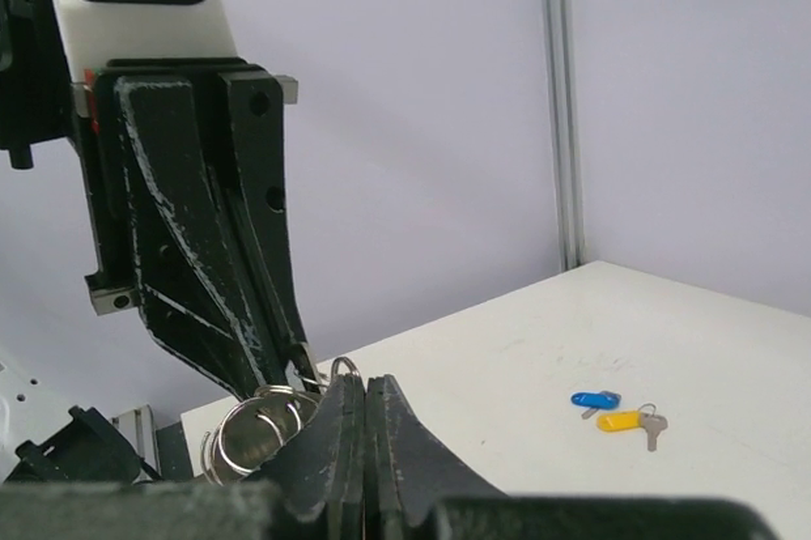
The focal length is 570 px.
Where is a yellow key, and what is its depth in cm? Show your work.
Pixel: (615, 421)
Opposite edges: (598, 424), (640, 419)
Size in pixels = sqrt((640 - 598)**2 + (424 - 419)**2) = 42 px
True size ~ 3.9 cm
Distance from the camera = focal length * true size / size in pixels = 570 * 3.9 / 42 = 52.9 cm
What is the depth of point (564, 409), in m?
0.58
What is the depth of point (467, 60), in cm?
80.4
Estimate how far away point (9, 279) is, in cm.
66.8
